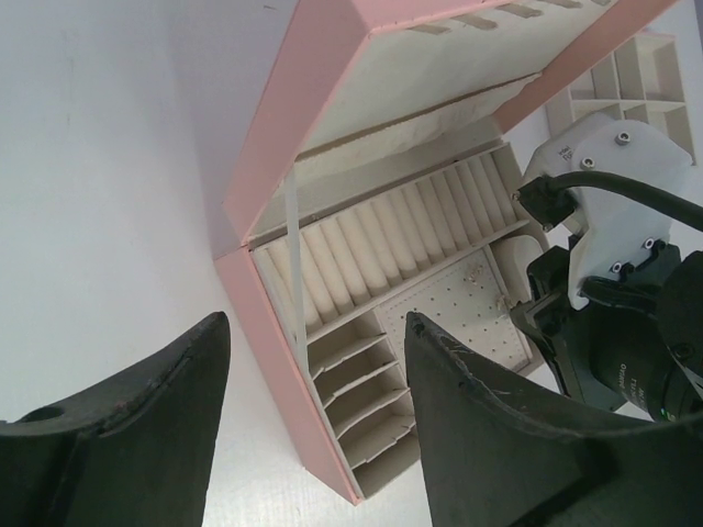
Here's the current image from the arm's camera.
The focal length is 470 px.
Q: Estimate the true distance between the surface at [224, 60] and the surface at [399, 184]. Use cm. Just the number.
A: 16.6
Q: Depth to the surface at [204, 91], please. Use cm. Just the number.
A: 34.3
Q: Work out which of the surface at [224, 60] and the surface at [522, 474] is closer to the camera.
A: surface at [522, 474]
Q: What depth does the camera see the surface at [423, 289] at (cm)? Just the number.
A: 32.9
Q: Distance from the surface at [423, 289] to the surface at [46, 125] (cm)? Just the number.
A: 27.1
